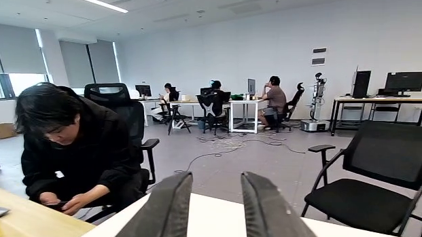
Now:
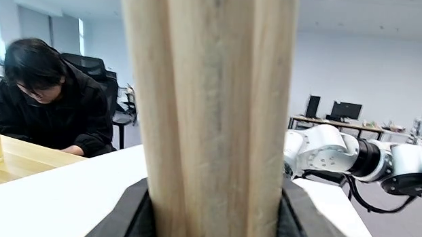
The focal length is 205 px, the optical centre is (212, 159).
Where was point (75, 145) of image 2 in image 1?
[99, 184]
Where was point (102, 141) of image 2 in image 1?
[127, 174]
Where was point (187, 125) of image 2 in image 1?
out of view
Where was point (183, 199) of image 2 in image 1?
out of view
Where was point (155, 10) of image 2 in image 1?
out of view
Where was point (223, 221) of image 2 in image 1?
out of view
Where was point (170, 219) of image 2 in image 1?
out of view
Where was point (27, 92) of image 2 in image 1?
[48, 137]
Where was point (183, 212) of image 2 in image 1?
out of view
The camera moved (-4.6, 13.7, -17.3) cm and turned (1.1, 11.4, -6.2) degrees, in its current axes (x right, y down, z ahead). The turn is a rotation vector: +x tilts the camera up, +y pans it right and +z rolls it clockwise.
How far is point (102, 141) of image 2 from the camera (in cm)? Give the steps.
Same point in image 1: (127, 174)
Lens distortion: small
Corrected for the turn = (127, 174) rotated by (-1.1, -11.4, 6.2) degrees = (73, 167)
Shift in x = 73 - 102 = -29 px
Pixels from centre = 73 - 212 = -139 px
Depth = (focal length * move right - pixels from centre * move ahead) / shift = (205 * (-4.6) - (-139) * (-17.3)) / (-29) = (-943 - 2404.7) / (-29) = -3347.7 / (-29) = 115.4 cm
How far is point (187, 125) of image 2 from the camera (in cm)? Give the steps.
Same point in image 1: out of view, so can't triangulate
Depth by eye ~ 6.1 cm
